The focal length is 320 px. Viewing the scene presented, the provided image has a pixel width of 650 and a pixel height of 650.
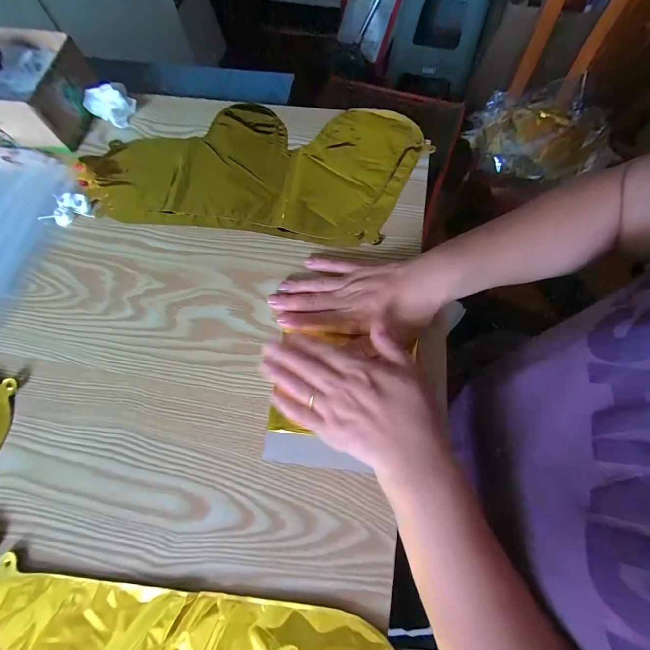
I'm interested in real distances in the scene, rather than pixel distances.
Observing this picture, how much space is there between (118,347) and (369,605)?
0.33 m

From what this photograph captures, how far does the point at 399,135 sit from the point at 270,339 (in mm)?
317

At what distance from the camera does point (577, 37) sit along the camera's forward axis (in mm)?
698

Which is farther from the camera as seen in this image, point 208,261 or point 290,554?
point 208,261

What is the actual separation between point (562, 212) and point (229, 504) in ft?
1.26

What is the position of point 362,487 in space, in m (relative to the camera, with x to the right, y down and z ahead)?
(0.033, 0.141, 0.276)

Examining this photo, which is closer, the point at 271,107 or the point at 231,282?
the point at 231,282

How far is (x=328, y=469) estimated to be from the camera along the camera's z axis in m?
0.28

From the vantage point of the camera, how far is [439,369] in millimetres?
282

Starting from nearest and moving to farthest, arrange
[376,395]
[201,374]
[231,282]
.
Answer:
[376,395], [201,374], [231,282]

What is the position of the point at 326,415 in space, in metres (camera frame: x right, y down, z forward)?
(0.001, 0.071, 0.249)

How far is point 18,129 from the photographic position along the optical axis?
15.88 inches

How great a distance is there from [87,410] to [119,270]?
0.518 ft

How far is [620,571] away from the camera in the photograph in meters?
0.14

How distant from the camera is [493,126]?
2.399 ft

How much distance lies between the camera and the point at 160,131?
44.3 cm

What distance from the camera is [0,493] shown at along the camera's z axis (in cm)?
28.6

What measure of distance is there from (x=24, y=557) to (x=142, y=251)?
1.011 ft

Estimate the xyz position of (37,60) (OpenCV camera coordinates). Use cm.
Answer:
(-36.8, -33.8, 40.4)

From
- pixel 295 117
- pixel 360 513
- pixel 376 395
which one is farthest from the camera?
pixel 295 117

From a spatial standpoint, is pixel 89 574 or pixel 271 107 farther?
pixel 271 107

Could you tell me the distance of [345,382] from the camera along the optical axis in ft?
0.82

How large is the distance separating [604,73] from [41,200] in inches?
42.90
